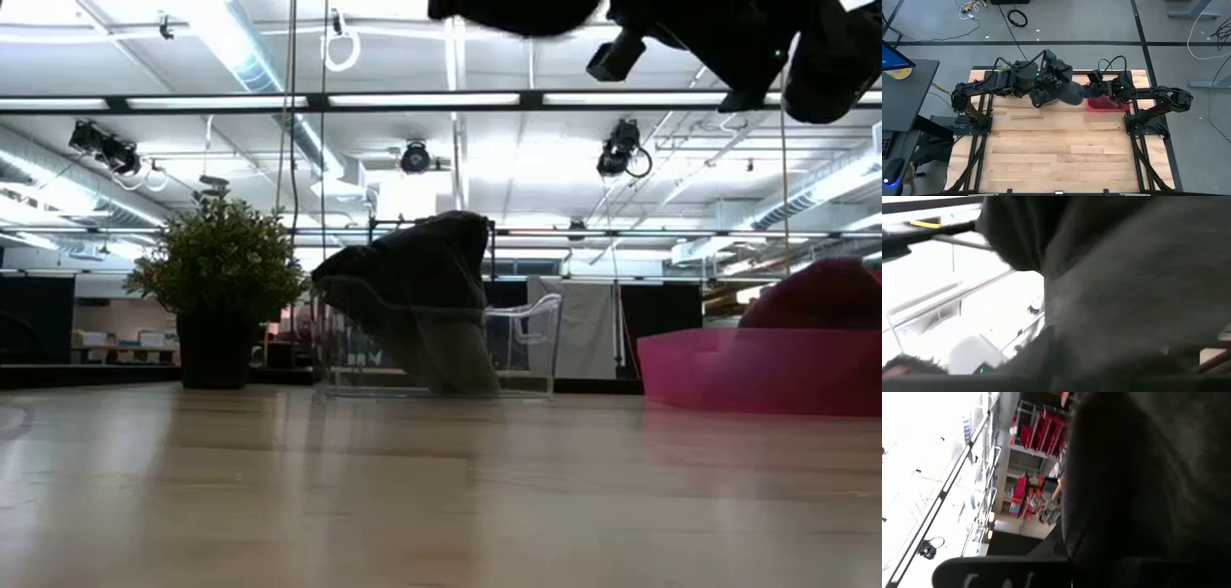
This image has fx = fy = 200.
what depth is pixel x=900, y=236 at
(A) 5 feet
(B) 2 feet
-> (B)
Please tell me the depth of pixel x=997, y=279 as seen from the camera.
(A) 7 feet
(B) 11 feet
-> (B)
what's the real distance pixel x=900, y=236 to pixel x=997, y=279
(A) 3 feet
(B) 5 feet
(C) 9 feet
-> (C)
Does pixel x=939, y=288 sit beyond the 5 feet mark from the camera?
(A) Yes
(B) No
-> (A)
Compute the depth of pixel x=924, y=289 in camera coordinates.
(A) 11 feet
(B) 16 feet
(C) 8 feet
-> (C)
